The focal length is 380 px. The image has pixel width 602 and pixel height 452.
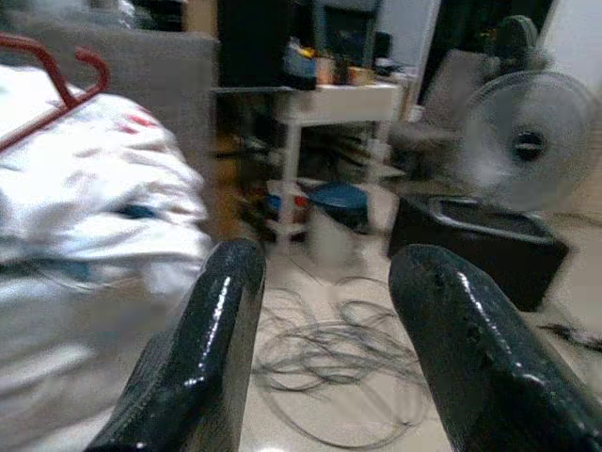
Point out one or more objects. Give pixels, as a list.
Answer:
- white side table (335, 93)
- fan (522, 146)

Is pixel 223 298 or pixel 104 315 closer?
pixel 223 298

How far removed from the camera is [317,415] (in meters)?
0.98

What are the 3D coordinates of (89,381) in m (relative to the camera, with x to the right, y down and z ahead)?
(-0.224, 0.169, 0.401)

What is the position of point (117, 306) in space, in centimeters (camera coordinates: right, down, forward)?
(-17.9, 8.2, 36.9)

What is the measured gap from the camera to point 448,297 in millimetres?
73

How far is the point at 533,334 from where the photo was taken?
64 millimetres

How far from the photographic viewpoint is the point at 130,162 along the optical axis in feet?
1.23

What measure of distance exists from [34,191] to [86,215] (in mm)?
42

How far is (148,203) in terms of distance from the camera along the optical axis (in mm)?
347

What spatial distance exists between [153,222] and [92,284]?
0.249 feet

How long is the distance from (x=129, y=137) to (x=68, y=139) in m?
0.06

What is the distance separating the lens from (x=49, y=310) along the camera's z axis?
332mm

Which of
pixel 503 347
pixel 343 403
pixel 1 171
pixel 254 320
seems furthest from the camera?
pixel 343 403

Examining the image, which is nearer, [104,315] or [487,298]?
[487,298]

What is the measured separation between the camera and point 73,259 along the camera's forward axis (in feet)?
1.08

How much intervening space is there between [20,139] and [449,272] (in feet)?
1.39

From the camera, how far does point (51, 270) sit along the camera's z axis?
32.8 centimetres
